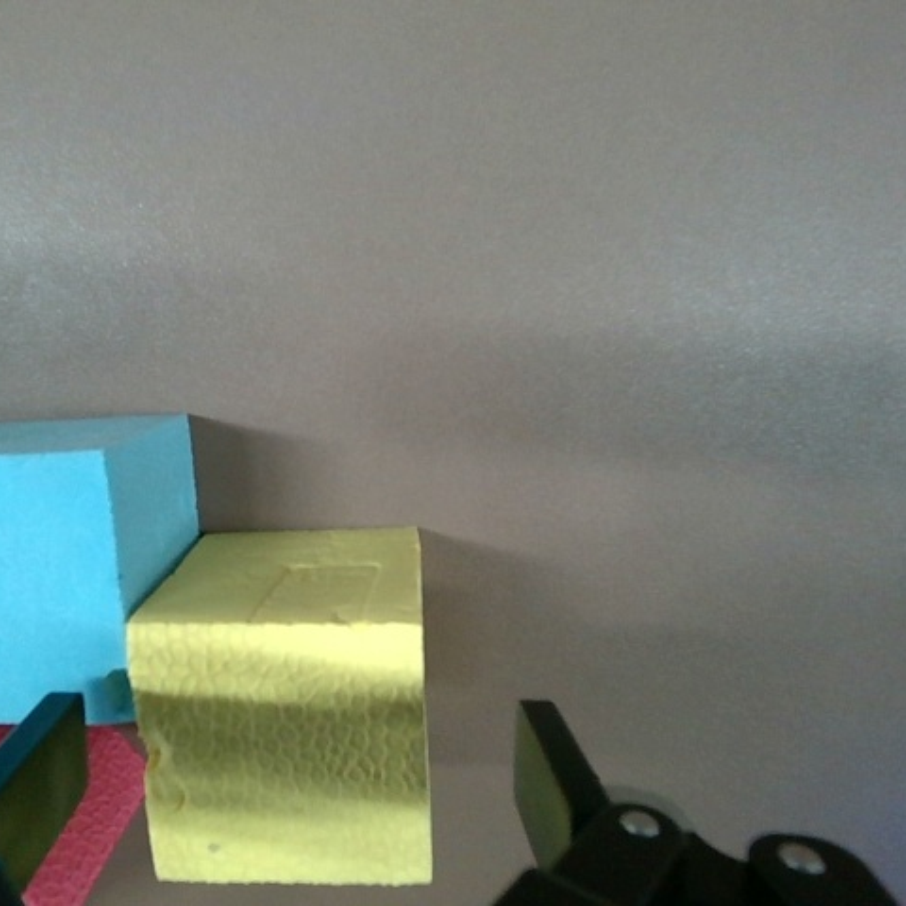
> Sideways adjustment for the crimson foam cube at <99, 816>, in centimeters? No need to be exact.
To line the gripper up with the crimson foam cube at <99, 816>, it needs to move 6 cm left.
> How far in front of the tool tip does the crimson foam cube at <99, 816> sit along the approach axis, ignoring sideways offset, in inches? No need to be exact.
Moving straight along its axis, the tool tip reaches the level of the crimson foam cube at <99, 816> after 1 in.
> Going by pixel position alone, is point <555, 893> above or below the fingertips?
In the camera image, point <555, 893> is below the fingertips.
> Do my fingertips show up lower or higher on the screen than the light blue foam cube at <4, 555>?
The fingertips are lower in the frame.
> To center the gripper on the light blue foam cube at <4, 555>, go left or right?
Relative to my fingers, the light blue foam cube at <4, 555> is on my left.
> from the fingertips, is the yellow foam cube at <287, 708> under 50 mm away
yes
